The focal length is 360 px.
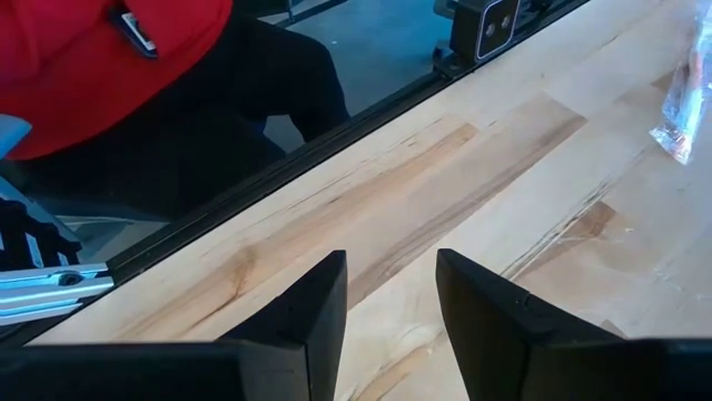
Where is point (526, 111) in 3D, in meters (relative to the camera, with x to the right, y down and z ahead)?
(0.125, -0.067, 0.270)

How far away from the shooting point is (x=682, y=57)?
0.980ft

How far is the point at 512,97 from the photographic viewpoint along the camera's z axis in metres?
0.280

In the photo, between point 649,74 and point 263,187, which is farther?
point 649,74

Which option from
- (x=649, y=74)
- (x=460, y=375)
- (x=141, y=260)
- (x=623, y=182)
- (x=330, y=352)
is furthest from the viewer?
(x=649, y=74)

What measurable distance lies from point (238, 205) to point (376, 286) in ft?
0.330

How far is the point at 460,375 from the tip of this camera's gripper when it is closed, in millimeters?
98

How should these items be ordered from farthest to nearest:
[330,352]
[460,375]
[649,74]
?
1. [649,74]
2. [460,375]
3. [330,352]

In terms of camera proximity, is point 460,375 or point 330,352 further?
point 460,375

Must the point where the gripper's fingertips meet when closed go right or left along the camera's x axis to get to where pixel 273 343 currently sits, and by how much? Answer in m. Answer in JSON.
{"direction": "left", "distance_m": 0.024}

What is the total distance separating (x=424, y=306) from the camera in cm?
19.1

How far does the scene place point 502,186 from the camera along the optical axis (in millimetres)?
233

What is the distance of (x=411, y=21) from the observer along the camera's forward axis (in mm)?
1594

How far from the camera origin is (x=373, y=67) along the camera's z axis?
141.5 centimetres

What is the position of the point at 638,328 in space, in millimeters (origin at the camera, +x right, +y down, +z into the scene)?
(141, 65, 180)

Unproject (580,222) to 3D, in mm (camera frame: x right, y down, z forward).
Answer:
(133, 13, 216)

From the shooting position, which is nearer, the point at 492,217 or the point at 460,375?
the point at 460,375

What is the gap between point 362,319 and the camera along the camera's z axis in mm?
189

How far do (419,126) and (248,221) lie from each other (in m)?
0.139

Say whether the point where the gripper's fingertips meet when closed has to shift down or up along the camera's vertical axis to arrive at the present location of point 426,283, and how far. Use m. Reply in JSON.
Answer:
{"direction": "down", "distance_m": 0.028}

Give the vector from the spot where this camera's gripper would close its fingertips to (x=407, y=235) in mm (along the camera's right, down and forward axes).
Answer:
(17, 3, 106)

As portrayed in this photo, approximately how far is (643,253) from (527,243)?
0.064 meters

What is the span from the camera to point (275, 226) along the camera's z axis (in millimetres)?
223

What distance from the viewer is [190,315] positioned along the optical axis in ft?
0.632

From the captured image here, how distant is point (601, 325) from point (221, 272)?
206mm

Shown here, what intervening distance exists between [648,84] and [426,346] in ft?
0.905

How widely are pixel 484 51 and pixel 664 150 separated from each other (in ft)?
0.477
